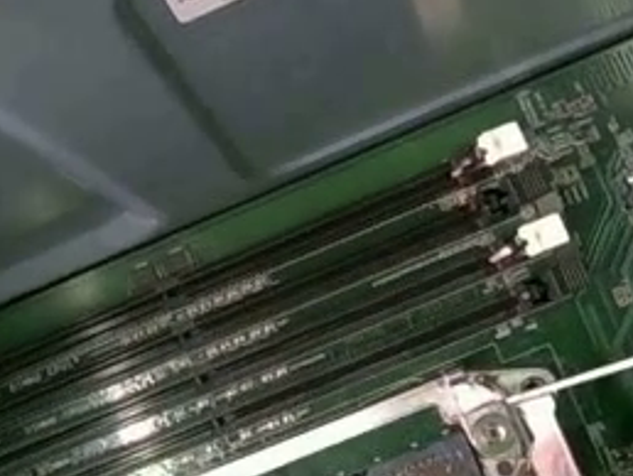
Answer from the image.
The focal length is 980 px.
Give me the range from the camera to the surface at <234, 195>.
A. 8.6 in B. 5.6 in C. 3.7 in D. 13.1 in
A. 8.6 in

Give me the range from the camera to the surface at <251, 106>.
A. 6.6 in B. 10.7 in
A. 6.6 in

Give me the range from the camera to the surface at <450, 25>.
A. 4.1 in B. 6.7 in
B. 6.7 in

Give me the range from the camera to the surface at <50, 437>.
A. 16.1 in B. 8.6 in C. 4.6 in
B. 8.6 in

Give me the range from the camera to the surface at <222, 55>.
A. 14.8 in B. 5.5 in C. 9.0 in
B. 5.5 in

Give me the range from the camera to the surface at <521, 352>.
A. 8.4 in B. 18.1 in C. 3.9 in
A. 8.4 in

